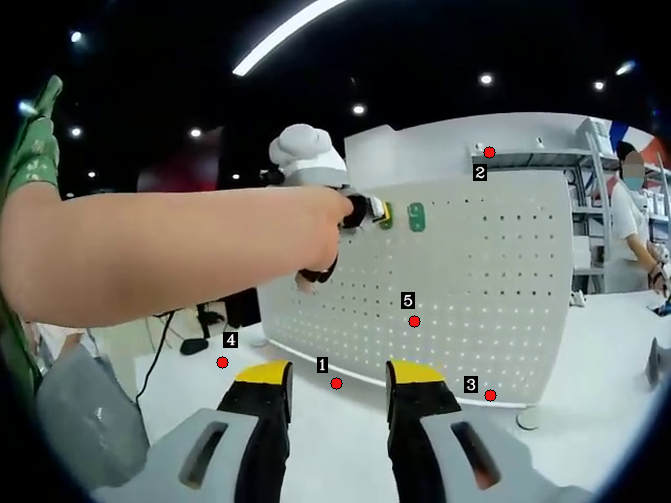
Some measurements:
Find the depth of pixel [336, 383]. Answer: 41 cm
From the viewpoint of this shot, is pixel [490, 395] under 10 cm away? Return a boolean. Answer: False
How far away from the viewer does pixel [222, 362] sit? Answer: 48 cm
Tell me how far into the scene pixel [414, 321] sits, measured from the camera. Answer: 34 cm
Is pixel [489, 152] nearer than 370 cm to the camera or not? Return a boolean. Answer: True
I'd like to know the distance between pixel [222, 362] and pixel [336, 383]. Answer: 31 cm
